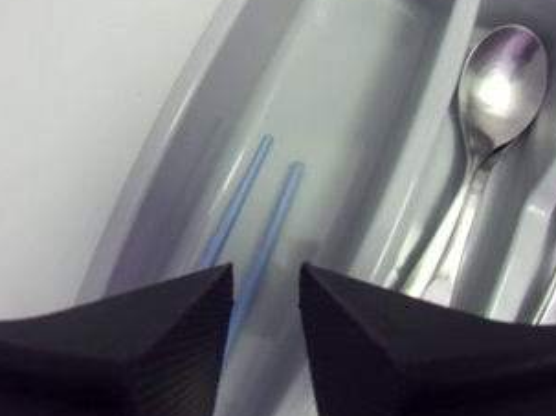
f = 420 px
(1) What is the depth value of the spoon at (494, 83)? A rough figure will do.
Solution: 16 centimetres
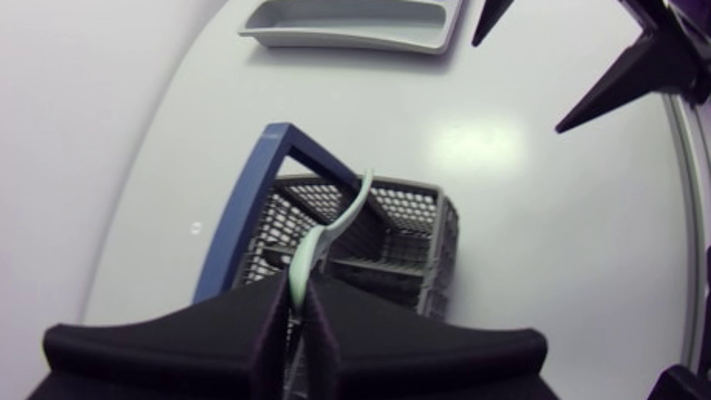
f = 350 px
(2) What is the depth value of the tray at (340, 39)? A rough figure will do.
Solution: 45 centimetres
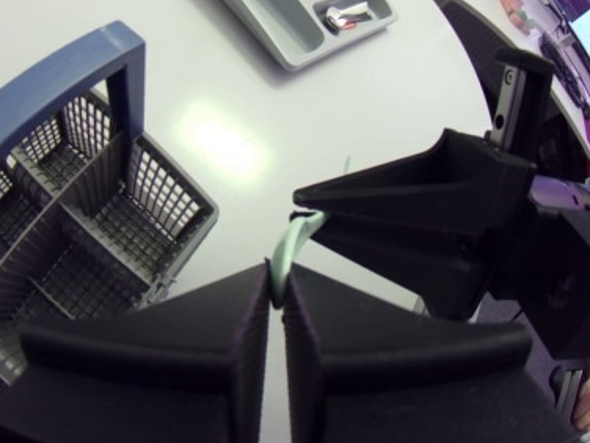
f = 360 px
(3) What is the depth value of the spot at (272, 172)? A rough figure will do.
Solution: 36 centimetres
